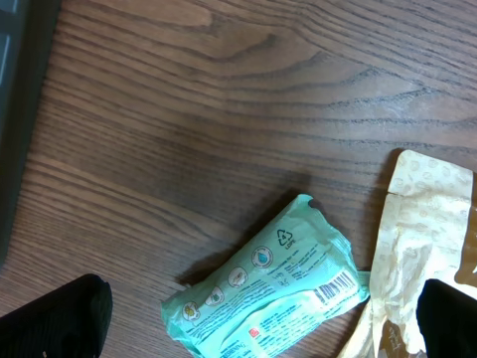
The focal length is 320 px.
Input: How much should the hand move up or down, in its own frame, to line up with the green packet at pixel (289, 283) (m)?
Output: Down by 0.070 m
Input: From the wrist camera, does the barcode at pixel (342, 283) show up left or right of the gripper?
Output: Right
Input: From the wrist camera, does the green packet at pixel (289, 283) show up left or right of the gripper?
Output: Right
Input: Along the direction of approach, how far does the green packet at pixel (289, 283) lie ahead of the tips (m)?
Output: Roughly 0.076 m
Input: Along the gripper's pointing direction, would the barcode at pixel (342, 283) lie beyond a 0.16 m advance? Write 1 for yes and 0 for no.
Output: 0
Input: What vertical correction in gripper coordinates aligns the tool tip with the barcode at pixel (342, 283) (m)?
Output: Down by 0.071 m
